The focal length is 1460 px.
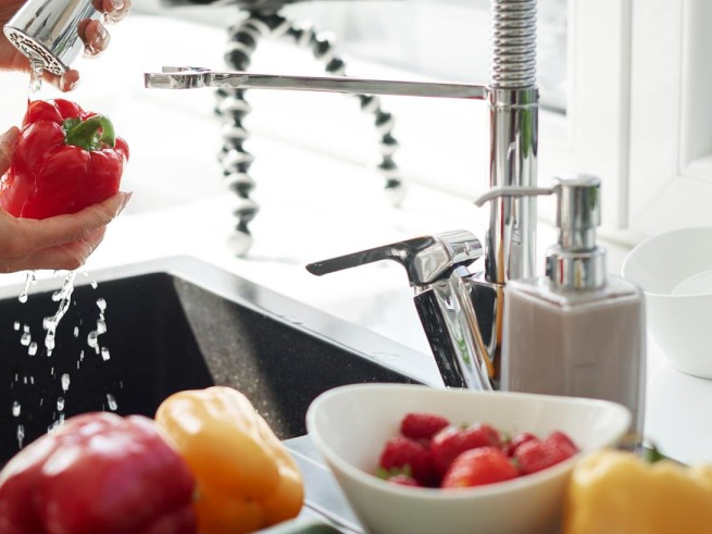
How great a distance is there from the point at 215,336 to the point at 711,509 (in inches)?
30.4

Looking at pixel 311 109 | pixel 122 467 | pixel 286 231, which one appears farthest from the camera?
pixel 311 109

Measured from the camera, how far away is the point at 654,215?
1.48 metres

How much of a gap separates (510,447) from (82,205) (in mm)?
473

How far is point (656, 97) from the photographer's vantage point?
146 cm

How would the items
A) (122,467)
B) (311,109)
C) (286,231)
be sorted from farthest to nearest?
1. (311,109)
2. (286,231)
3. (122,467)

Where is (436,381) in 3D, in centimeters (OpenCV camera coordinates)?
(6, 9, 113)

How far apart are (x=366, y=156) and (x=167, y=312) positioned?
535mm

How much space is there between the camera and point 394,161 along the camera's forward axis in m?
1.73

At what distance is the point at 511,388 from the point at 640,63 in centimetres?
65

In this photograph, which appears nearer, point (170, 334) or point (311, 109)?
point (170, 334)

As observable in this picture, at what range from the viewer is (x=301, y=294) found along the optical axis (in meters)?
1.42

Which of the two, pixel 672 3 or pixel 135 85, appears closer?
pixel 672 3

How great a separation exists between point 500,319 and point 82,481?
1.34 ft

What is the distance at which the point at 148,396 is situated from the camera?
147 cm

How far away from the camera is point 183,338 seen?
1449 millimetres

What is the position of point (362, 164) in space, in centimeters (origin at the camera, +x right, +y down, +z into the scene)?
(1, -13, 193)

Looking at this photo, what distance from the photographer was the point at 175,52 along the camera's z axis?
7.48ft

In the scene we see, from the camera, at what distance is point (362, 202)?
1741 mm

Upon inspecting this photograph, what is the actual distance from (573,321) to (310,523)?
213mm

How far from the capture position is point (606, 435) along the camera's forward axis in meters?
0.78

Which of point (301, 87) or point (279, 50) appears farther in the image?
point (279, 50)

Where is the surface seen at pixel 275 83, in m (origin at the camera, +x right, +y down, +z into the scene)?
(-0.06, -0.13, 1.07)
